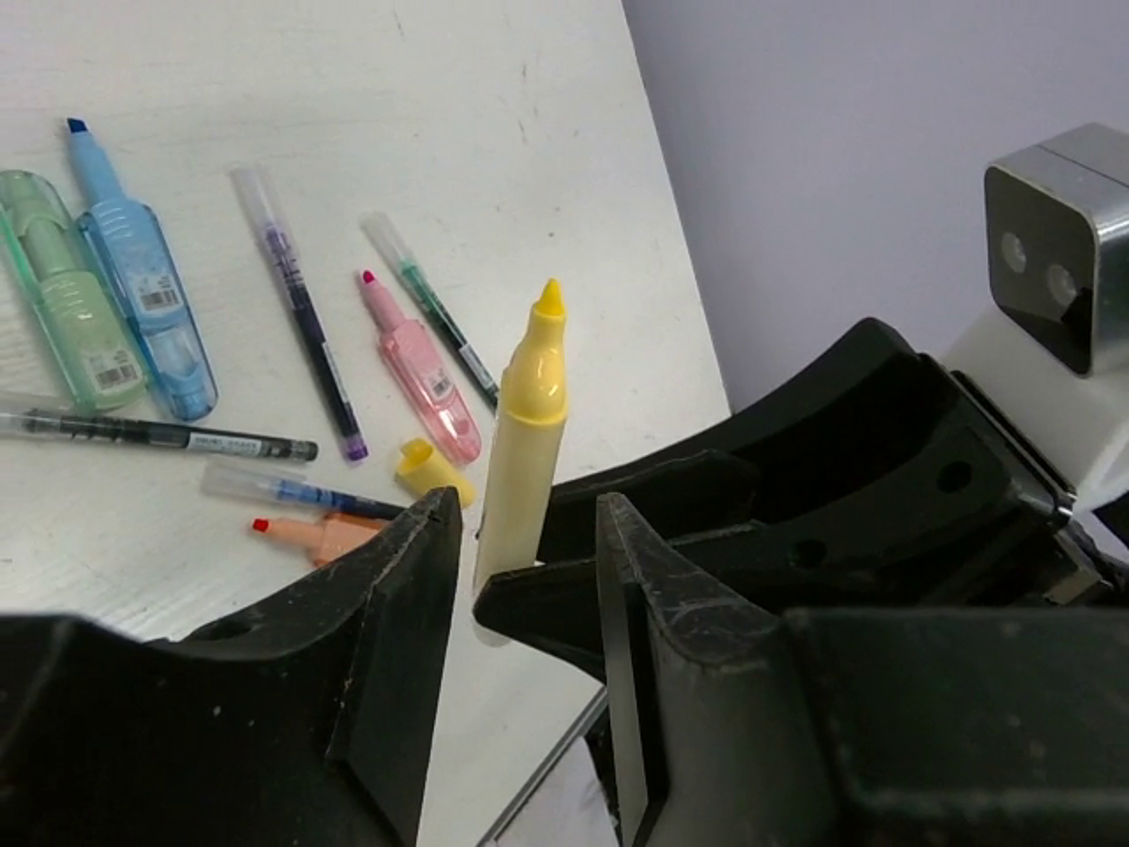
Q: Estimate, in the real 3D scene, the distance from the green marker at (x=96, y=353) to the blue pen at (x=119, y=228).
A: 0.048 meters
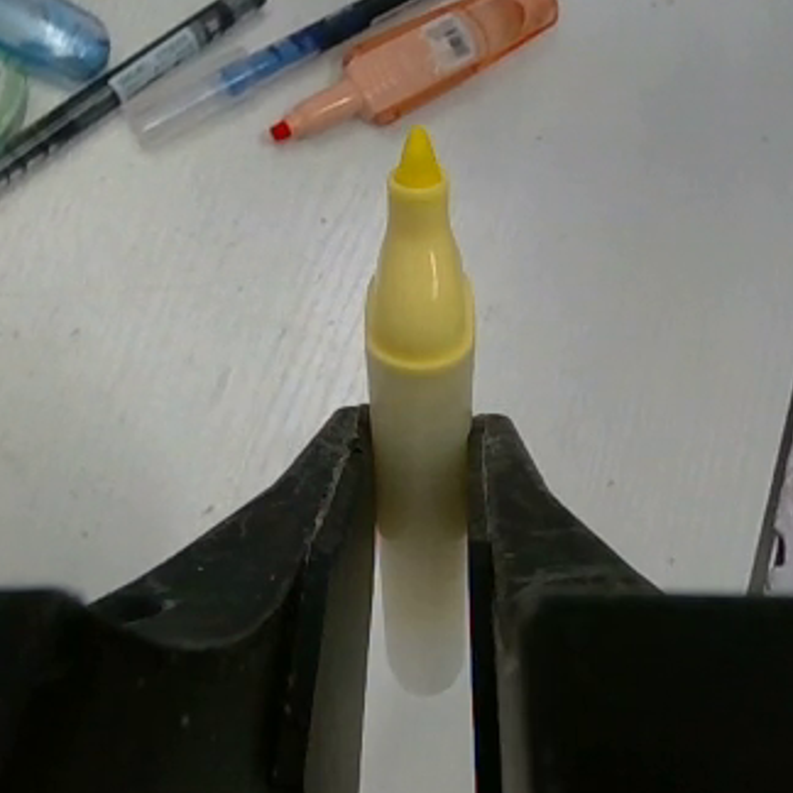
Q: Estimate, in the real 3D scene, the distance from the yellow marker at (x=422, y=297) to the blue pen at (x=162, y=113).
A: 0.194 meters
